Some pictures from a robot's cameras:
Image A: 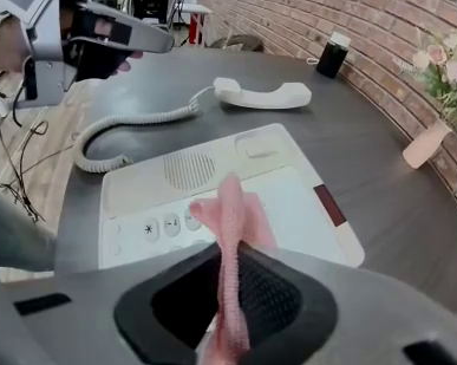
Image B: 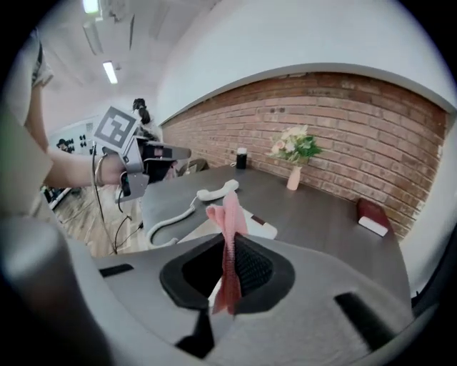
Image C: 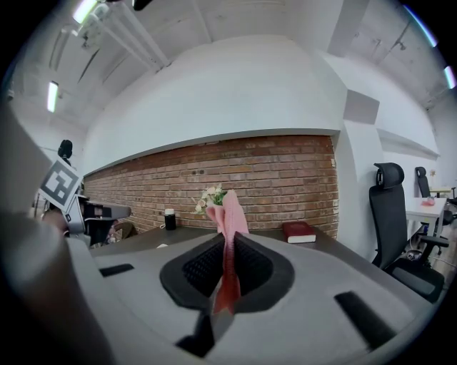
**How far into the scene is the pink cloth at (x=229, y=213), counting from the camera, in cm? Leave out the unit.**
11.1

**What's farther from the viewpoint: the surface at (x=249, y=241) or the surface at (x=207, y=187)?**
surface at (x=207, y=187)

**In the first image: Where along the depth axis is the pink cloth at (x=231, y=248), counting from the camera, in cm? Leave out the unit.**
10.7

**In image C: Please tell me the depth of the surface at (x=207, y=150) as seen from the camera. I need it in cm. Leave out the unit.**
84.2

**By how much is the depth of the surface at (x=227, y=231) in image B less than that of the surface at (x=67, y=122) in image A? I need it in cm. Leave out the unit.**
106.2

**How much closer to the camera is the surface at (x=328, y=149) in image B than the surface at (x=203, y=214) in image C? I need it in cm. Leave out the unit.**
33.9

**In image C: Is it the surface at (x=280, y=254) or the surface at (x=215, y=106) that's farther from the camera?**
surface at (x=215, y=106)

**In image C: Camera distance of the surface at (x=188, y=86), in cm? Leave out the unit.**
79.5

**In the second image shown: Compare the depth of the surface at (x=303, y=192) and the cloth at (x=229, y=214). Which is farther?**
surface at (x=303, y=192)

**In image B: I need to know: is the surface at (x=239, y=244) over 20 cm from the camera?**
no

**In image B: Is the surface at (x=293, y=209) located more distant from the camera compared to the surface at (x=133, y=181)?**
yes

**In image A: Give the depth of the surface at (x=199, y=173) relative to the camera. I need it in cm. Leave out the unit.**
16.5

